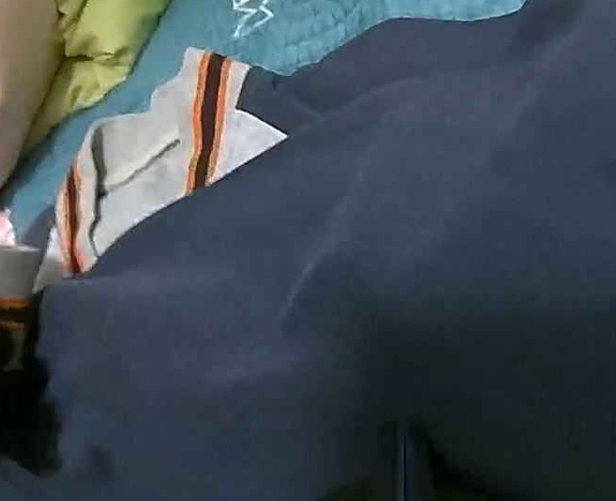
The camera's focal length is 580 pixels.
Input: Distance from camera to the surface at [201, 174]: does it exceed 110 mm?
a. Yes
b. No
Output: a. Yes
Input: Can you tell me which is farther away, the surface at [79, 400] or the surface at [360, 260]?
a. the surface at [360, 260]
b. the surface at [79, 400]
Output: b. the surface at [79, 400]
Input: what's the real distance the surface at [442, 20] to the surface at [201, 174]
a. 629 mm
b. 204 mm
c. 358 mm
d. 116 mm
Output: d. 116 mm
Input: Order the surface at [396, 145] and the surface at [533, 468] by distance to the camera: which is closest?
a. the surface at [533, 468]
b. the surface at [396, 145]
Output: a. the surface at [533, 468]
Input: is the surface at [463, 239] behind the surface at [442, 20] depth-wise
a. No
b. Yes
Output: a. No
